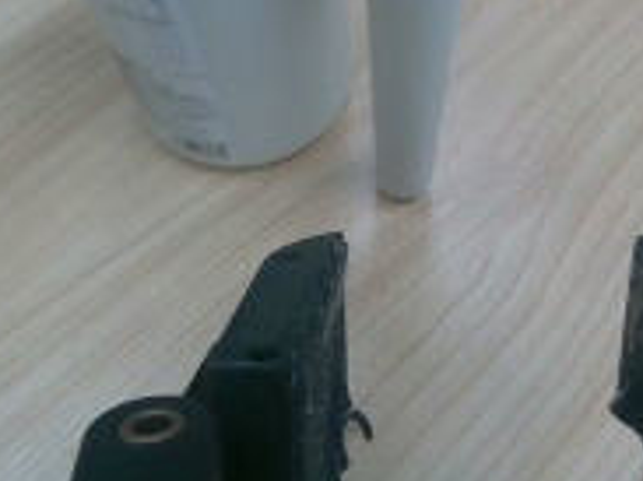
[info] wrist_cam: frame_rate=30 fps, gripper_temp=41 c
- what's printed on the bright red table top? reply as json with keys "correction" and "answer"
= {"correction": "the table top isn't red, it's a pale wood colour", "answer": "a wood grain pattern"}
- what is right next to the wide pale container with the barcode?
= a slim, pale tube-like object is standing to the right of it.
- For this photo, is the spot @ column 240, row 1 or pixel column 100, row 156 closer to the camera?
= spot @ column 240, row 1
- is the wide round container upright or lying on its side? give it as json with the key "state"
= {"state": "upright"}
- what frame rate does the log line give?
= the log gives a frame rate of 30 fps.
